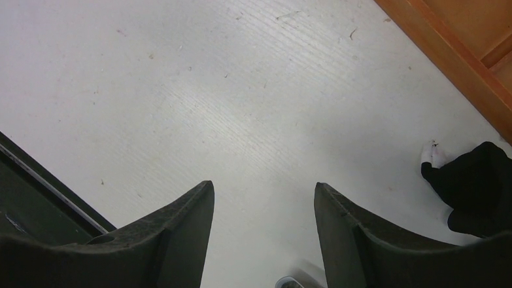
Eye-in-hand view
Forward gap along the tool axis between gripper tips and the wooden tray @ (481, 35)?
I'd say 4.9 inches.
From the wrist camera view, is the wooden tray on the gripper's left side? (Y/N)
N
